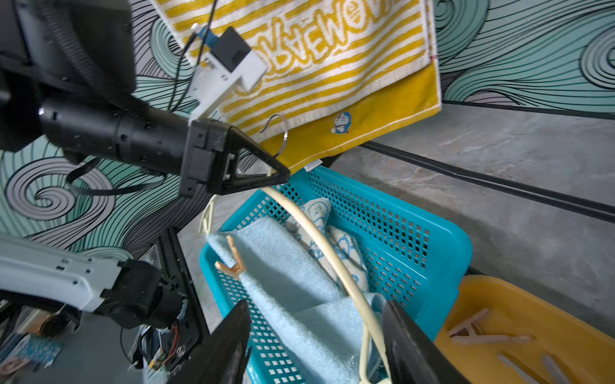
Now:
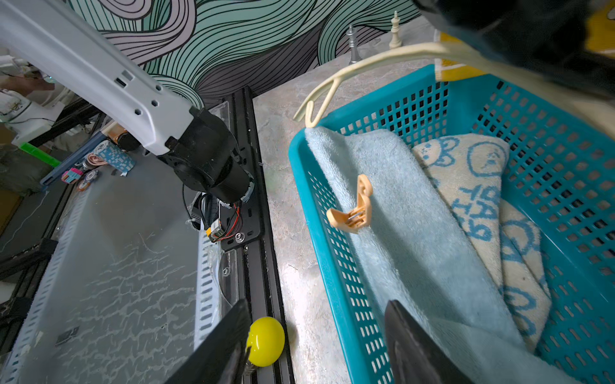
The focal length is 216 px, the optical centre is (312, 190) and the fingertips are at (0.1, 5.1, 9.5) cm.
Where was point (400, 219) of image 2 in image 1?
[273, 266]
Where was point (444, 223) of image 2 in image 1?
[298, 258]
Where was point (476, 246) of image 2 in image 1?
[320, 262]
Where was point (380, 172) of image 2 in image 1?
[262, 243]
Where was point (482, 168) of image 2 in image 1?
[314, 217]
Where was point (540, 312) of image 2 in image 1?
[362, 282]
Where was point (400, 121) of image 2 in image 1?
[271, 209]
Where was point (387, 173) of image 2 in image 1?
[266, 242]
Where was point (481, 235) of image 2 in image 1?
[321, 254]
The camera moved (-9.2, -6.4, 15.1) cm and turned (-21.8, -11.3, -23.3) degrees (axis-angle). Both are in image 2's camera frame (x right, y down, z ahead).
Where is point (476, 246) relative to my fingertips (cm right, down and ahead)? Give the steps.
In image 1: (320, 262)
Lens distortion: small
Without the rotation = (320, 262) rotated by (21.8, 11.3, 23.3) degrees = (349, 186)
Shift in x = 349 - 476 = -127 px
Pixels from centre = 349 - 312 = 37 px
Depth = (focal length * move right - pixels from centre * move ahead) / shift = (216 * (-9.2) - 37 * 15.1) / (-127) = (-1987.2 - 558.7) / (-127) = -2545.9 / (-127) = 20.0 cm
Right of the camera ~ 15.1 cm
Down from the camera ~ 5.0 cm
From the fingertips = (right, down, depth) - fingertips = (15.1, 5.0, 20.0) - (0.1, 5.1, 9.5) = (15.0, -0.1, 10.5) cm
Between the fingers? no
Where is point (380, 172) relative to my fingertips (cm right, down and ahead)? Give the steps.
In image 1: (262, 243)
Lens distortion: small
Without the rotation = (262, 243) rotated by (21.8, 11.3, 23.3) degrees = (305, 146)
Shift in x = 305 - 380 = -75 px
Pixels from centre = 305 - 312 = -7 px
Depth = (focal length * move right - pixels from centre * move ahead) / shift = (216 * (-9.2) - (-7) * 15.1) / (-75) = (-1987.2 - (-105.7)) / (-75) = -1881.5 / (-75) = 25.1 cm
Right of the camera ~ 7.9 cm
Down from the camera ~ -1.8 cm
From the fingertips = (right, down, depth) - fingertips = (7.9, -1.8, 25.1) - (0.1, 5.1, 9.5) = (7.8, -6.9, 15.6) cm
Between the fingers? no
